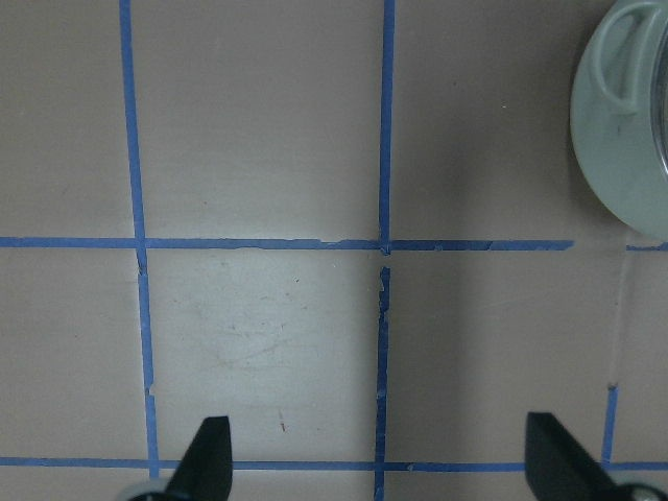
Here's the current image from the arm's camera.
Input: Which is the closer of the two, the point at 468,200 or the pot at 626,135? Reply in plain English.
Output: The pot at 626,135, I think.
Input: How much is the distance from the point at 626,90 to the pot at 626,135, in cm? Reply in plain English.
Output: 3.5 cm or so.
Input: How far back from the lens is the point at 487,453, in cm? Reply in plain English.
Output: It's 50.1 cm away.
Input: Depth to the point at 389,483, please. Use cm. Reply in plain English.
Output: 50.6 cm, roughly.
Input: Which is the far one, the point at 626,90 or the point at 248,453? Reply in plain English.
Output: I'd go with the point at 248,453.
